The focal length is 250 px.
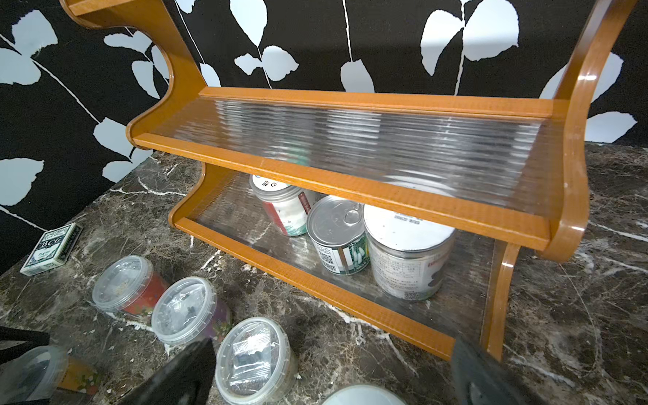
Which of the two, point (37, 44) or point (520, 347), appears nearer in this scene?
point (520, 347)

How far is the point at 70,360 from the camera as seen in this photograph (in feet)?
0.96

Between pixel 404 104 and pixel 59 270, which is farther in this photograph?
pixel 59 270

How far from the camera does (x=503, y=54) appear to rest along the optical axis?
376 mm

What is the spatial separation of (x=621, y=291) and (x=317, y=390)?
32.6cm

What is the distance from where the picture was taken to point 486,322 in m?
0.24

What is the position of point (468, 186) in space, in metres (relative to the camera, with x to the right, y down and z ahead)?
(0.107, -0.011, 0.179)

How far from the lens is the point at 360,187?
19.5 cm

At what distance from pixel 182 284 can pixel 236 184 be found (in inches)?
9.50

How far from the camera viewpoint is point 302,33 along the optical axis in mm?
514

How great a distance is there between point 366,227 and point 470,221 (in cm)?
8.8

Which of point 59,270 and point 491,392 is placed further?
point 59,270

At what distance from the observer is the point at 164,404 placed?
6.8 cm

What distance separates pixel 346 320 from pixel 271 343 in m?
0.10

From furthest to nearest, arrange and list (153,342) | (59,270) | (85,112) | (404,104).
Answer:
(85,112) → (59,270) → (153,342) → (404,104)

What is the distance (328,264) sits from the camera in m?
0.30

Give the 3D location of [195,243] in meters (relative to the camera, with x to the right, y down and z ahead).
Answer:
(-0.220, 0.066, 0.427)

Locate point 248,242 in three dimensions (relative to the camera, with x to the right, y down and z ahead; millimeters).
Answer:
(-122, 61, 399)

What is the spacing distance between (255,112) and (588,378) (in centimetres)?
43.5

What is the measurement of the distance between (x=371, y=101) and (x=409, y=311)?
0.732 ft

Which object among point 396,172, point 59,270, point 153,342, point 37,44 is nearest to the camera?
point 396,172

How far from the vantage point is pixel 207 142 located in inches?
12.05

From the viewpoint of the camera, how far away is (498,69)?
39.1 cm
